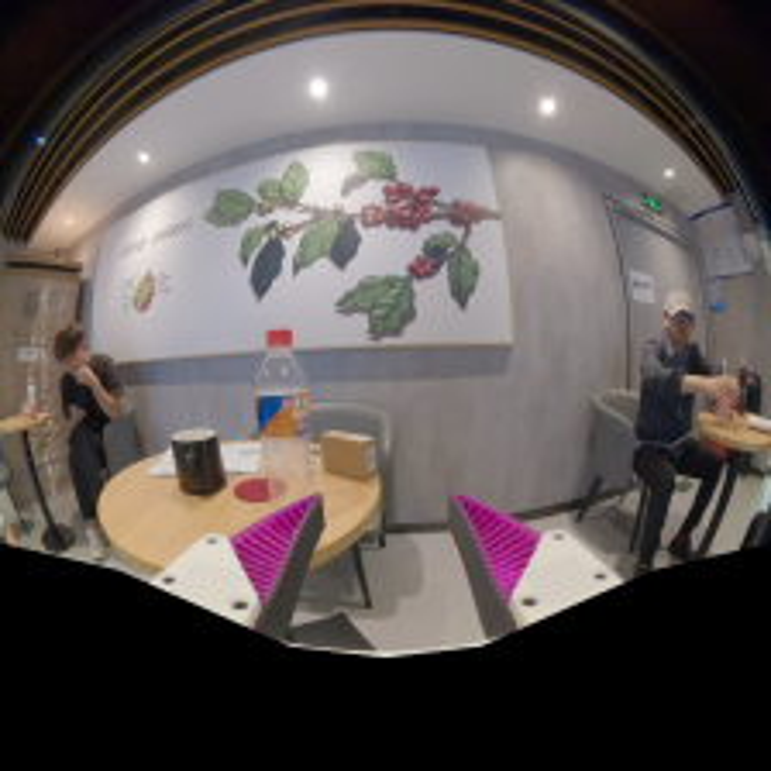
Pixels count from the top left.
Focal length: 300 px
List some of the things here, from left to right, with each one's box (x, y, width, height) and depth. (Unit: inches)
white paper: [148, 444, 114, 31], 23.1 in
black cup: [172, 430, 55, 66], 15.9 in
red round coaster: [234, 478, 34, 25], 17.7 in
plastic bottle with red cap: [255, 330, 58, 169], 12.4 in
gray chair: [310, 403, 82, 144], 51.8 in
brown box: [320, 430, 55, 52], 20.2 in
gray chair: [575, 389, 76, 162], 54.9 in

